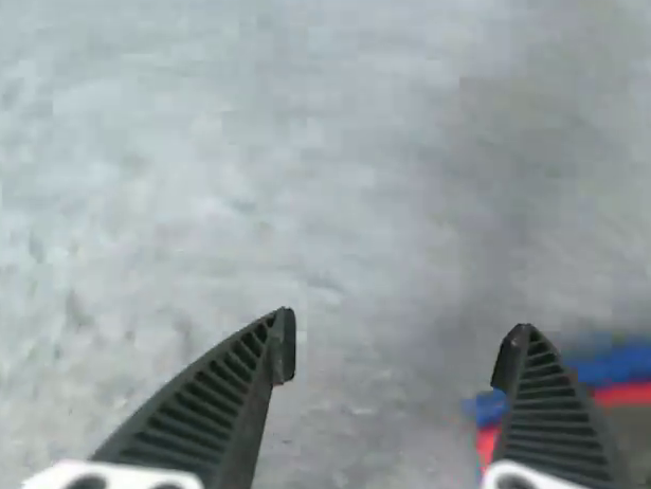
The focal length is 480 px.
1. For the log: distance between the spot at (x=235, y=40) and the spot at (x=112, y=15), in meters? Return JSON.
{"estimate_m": 0.058}
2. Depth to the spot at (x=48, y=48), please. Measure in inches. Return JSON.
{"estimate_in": 9.0}
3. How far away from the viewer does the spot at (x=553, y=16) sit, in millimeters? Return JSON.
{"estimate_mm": 242}
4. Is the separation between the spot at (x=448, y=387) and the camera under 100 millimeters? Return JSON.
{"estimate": false}
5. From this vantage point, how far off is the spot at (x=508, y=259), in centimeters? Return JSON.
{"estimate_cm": 26.3}
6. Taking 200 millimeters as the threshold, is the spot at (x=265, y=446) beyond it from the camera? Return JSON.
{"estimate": true}
